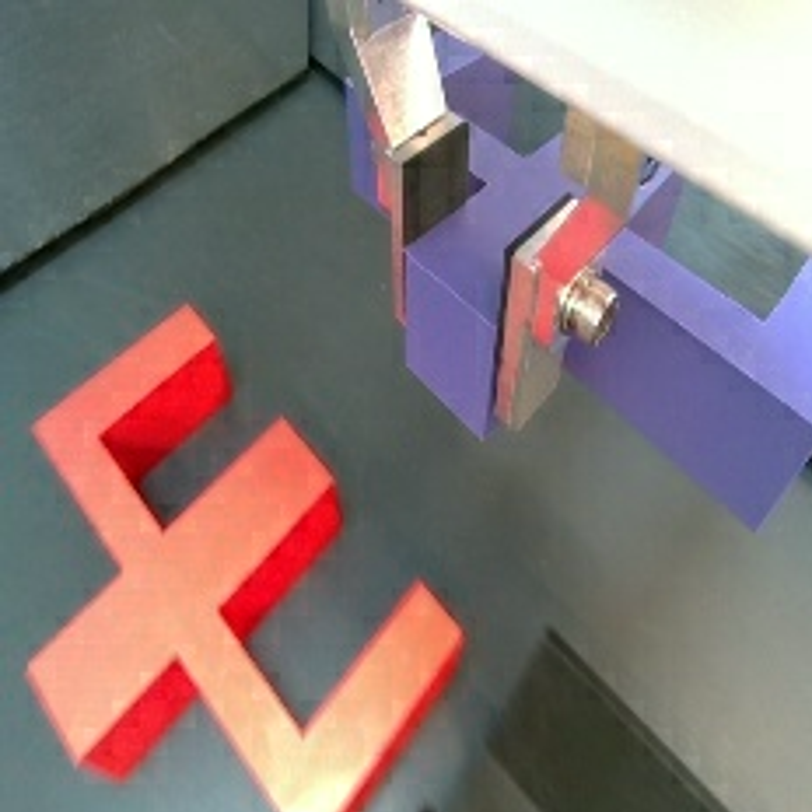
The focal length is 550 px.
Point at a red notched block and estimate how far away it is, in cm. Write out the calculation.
Pixel: (169, 631)
Edge pixels: (40, 424), (357, 802)
Size in the image = √((357 − 40)² + (802 − 424)²) = 493 px
True size ≈ 15.5 cm
Depth = focal length × true size ÷ size in the image = 550 × 15.5 ÷ 493 = 17.3 cm
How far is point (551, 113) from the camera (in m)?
0.291
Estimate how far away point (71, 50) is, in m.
0.268
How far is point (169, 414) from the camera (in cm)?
22.5
